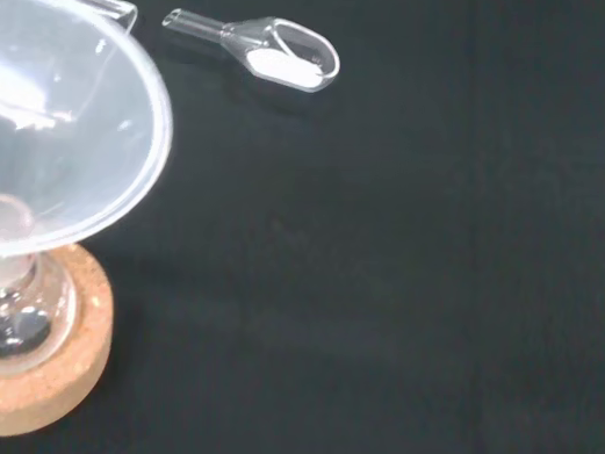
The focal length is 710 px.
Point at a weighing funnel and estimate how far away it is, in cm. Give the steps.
Pixel: (278, 53)
Endpoints: (168, 14), (338, 70)
Apparent span = √((338 - 168)² + (70 - 14)²) = 179 px
True span ≈ 10.9 cm
Distance = focal length × true span / apparent span = 710 × 10.9 / 179 = 43.2 cm
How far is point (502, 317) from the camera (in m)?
0.374
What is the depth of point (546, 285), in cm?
39.3
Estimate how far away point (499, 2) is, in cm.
52.7
